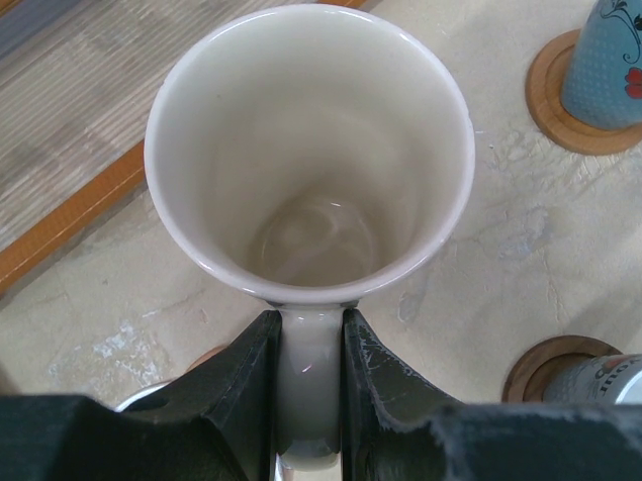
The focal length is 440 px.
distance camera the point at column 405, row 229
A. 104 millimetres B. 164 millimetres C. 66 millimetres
B
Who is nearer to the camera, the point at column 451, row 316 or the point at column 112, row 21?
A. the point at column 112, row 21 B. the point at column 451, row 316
B
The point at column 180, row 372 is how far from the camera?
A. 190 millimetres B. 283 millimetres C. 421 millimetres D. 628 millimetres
B
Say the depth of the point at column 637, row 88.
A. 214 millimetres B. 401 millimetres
A
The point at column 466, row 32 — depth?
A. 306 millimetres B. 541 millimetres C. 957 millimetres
A
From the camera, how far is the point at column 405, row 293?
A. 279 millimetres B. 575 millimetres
A
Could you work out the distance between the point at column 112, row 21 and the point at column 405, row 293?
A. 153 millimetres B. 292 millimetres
B
